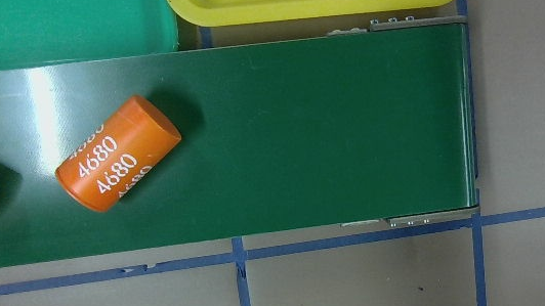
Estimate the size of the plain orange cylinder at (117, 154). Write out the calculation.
Actual size ≈ 8.8 cm
Endpoints: (73, 197), (161, 113)
Apparent size = √((161 − 73)² + (197 − 113)²) = 122 px
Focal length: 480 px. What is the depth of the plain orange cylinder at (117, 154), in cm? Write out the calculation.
Depth = focal length × actual size / apparent size = 480 × 8.8 / 122 = 34.6 cm
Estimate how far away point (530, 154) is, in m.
0.469
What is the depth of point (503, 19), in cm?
44.6
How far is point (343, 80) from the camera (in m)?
0.375
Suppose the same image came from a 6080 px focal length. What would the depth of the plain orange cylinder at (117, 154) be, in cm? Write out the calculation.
Depth = focal length × actual size / apparent size = 6080 × 8.8 / 122 = 438.6 cm
